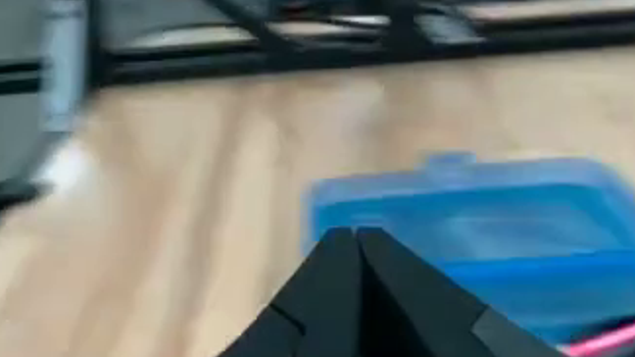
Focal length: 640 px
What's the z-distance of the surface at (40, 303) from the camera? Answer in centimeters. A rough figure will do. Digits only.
40
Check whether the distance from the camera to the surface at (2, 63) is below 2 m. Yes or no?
Yes
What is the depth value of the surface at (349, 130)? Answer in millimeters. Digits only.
565
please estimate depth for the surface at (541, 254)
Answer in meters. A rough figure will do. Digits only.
0.41
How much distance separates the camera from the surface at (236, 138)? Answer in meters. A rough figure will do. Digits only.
0.57
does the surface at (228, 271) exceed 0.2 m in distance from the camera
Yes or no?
Yes
